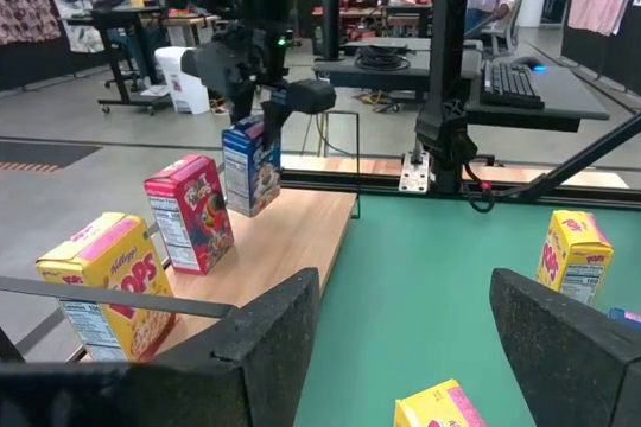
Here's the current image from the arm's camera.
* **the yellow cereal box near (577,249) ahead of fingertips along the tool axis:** 25 cm
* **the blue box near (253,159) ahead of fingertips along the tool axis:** 37 cm
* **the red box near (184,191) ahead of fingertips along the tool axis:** 30 cm
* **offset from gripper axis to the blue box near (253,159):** 16 cm to the left; 4 cm down
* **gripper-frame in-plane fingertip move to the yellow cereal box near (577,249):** 19 cm to the right; 10 cm down
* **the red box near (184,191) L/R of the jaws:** left
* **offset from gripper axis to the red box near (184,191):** 21 cm to the left; 6 cm down
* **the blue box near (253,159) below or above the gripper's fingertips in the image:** above
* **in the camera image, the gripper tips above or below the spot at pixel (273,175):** below
